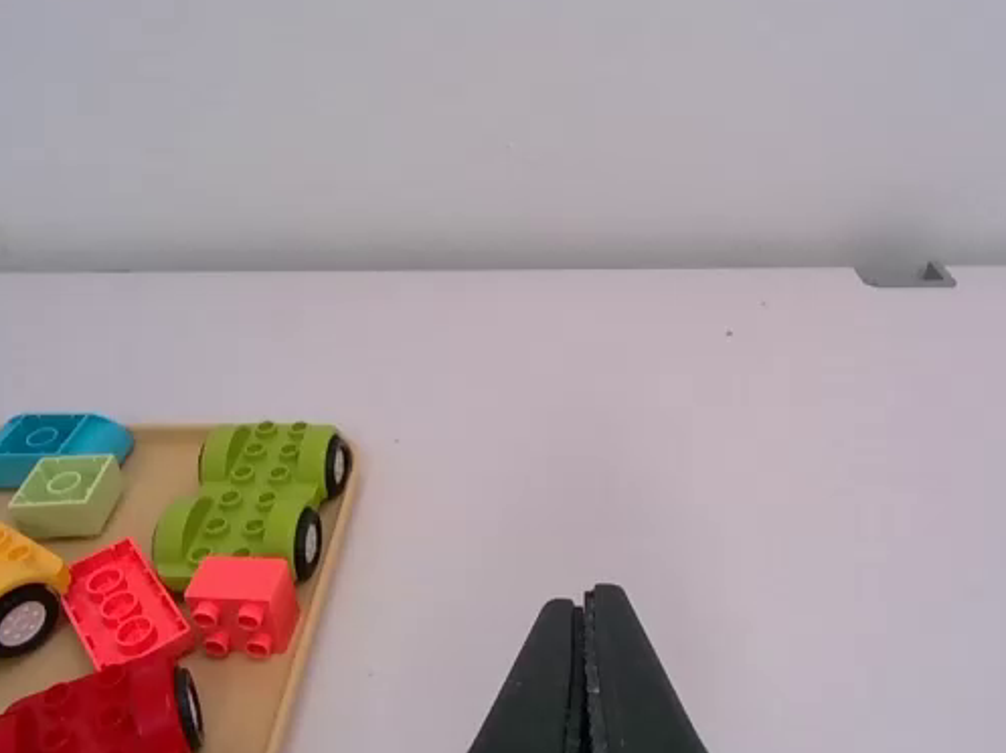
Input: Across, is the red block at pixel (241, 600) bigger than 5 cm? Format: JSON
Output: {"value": false}
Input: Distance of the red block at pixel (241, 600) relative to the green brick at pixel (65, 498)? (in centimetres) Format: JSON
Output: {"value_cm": 11.8}
